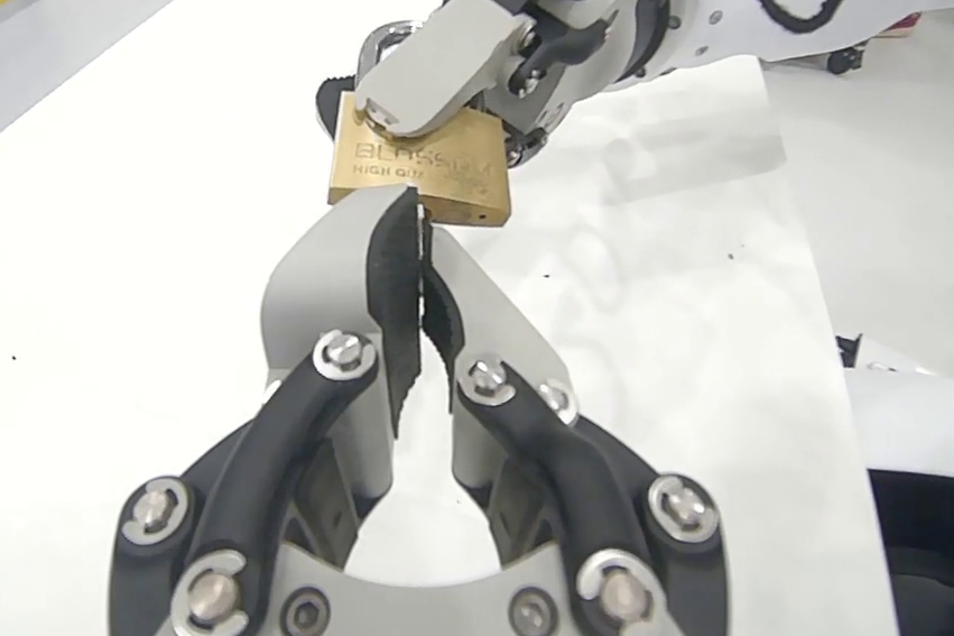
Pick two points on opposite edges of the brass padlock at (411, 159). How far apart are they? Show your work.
True size ≈ 4.4 cm
Opposite edges: (333, 149), (508, 172)
Size in the image = √((508 - 333)² + (172 - 149)²) = 177 px
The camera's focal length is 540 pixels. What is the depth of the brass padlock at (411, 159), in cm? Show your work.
Depth = focal length · true size / size in the image = 540 · 4.4 / 177 = 13.4 cm
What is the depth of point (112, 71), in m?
0.467
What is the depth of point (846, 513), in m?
0.232
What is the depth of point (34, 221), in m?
0.345
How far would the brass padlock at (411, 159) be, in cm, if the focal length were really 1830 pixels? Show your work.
Depth = focal length · true size / size in the image = 1830 · 4.4 / 177 = 45.5 cm
